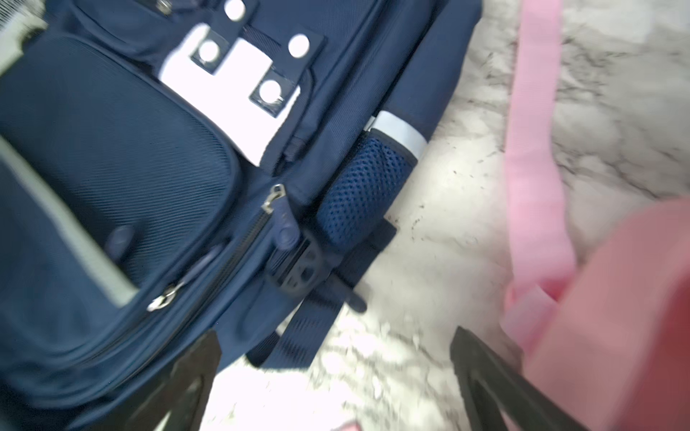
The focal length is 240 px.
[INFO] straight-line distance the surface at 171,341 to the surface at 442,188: 188 millimeters
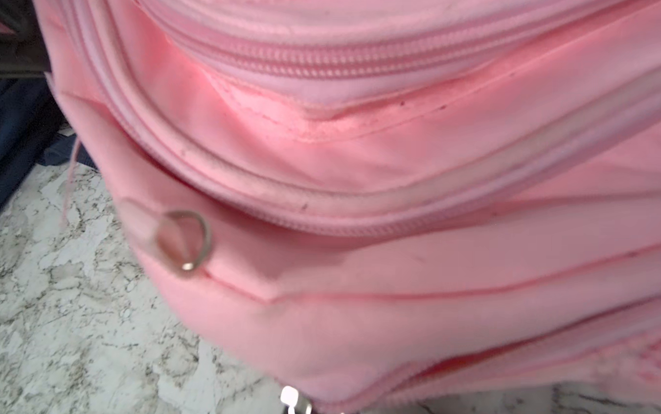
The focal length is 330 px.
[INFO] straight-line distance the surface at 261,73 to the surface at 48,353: 177 millimeters
